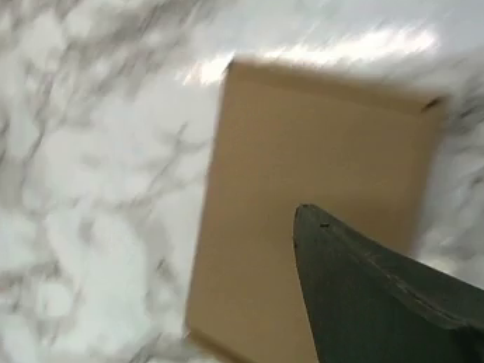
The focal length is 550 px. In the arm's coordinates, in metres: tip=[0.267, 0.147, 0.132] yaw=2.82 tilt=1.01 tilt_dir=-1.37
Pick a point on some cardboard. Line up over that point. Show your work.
Cardboard: pixel (345, 145)
Spot straight below the gripper: (286, 183)
Error right in the picture ≈ 0.024 m
Error up in the picture ≈ 0.015 m
Picture right, in the arm's axes = (cos(yaw), sin(yaw)) = (cos(2.82), sin(2.82)) = (-0.949, 0.316)
Picture up, in the arm's axes = (-sin(yaw), cos(yaw)) = (-0.316, -0.949)
Move = error right × picture right + error up × picture up = 0.024 × (-0.949, 0.316) + 0.015 × (-0.316, -0.949) = (-0.028, -0.007) m
Target = tip + move = (0.267, 0.147) + (-0.028, -0.007) = (0.239, 0.140) m
Distance to move = √((-0.028)² + (-0.007)²) = 0.029 m
Lined up already (within 0.02 m)? 0.029 ≥ 0.02, so no
